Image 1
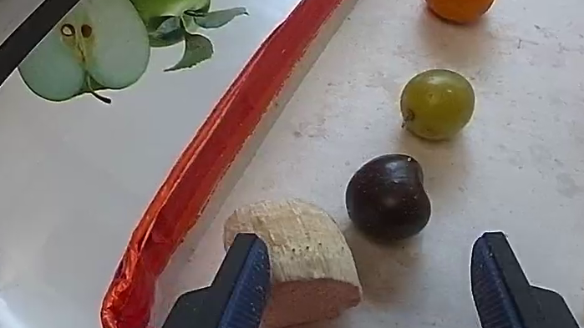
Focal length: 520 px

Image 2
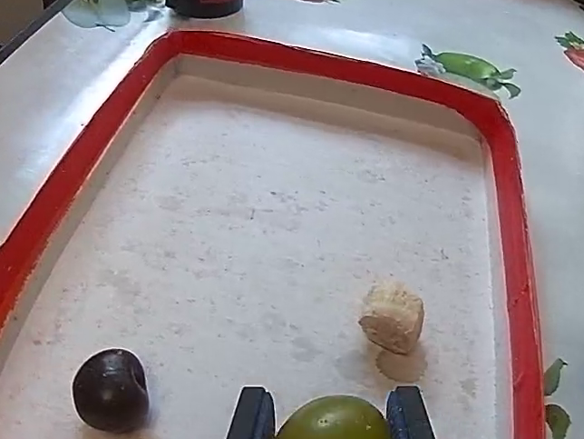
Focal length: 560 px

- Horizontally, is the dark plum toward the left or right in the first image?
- Right.
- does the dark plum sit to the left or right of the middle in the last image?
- Left.
